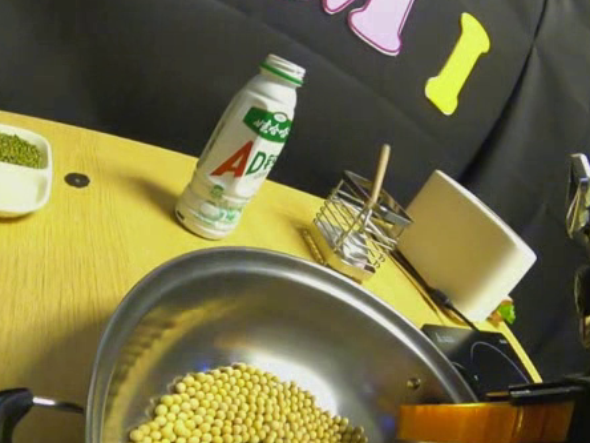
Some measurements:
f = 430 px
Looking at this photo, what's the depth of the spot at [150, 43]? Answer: 0.543 meters.
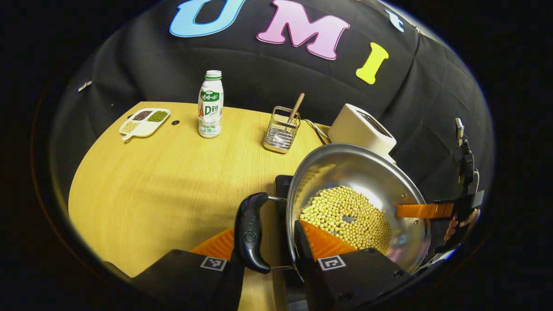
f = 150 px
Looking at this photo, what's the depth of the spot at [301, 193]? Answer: 0.200 meters.
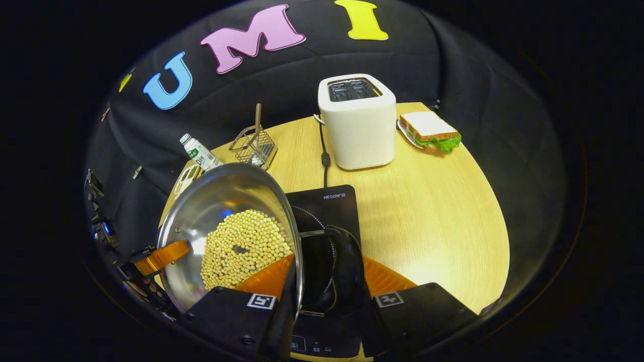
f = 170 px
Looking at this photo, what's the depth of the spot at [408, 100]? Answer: 0.570 meters.
